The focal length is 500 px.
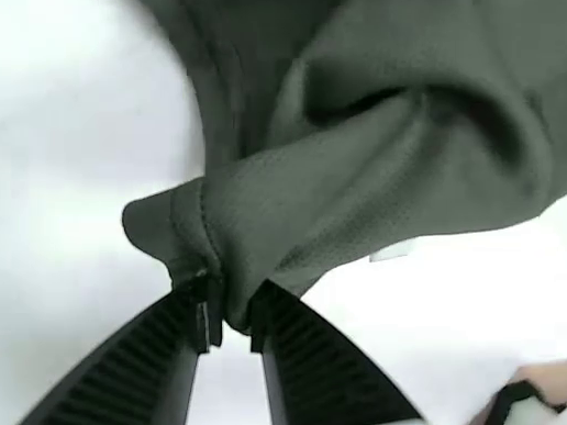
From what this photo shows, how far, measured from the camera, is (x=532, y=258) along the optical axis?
0.721ft

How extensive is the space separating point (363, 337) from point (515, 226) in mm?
81

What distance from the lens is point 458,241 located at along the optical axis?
0.697 feet

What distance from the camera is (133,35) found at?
16.8 centimetres

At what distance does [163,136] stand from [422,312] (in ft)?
0.448

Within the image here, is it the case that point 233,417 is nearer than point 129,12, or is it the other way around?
point 129,12

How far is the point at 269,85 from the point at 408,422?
11.4 centimetres

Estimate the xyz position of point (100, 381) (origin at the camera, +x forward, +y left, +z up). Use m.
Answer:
(0.089, 0.033, -0.031)

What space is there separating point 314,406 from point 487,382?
192mm

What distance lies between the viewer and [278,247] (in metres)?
0.132

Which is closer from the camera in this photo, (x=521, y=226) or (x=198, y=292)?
(x=198, y=292)

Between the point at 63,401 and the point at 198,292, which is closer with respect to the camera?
the point at 63,401

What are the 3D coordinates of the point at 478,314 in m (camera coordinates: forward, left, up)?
(0.230, -0.088, -0.046)

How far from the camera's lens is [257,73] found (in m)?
0.164

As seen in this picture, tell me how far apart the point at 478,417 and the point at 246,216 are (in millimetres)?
197

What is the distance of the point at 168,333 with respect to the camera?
4.21 inches

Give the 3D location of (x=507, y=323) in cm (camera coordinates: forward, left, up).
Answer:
(23.3, -10.2, -5.1)

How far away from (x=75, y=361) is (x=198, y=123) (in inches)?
4.97

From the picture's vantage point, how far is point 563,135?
18.4 centimetres

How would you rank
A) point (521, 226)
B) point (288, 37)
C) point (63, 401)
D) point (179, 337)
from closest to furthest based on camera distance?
point (63, 401) < point (179, 337) < point (288, 37) < point (521, 226)

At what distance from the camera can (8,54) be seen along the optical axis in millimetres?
166

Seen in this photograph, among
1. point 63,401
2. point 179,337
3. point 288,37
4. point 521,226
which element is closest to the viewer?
point 63,401

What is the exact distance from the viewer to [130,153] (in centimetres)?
18.4
